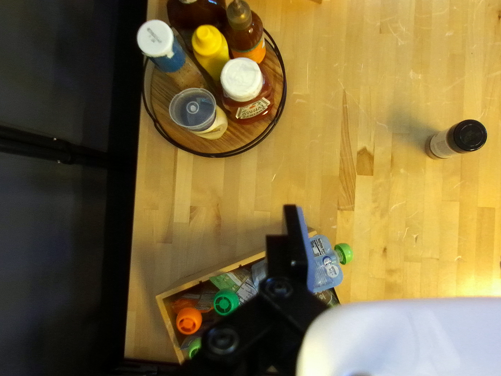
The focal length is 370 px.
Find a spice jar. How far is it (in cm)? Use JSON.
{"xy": [459, 140], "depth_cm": 51.0}
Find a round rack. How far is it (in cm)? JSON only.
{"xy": [242, 136], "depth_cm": 62.5}
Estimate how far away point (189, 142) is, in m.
0.633
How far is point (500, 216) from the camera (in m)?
0.606
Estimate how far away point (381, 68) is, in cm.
63.0
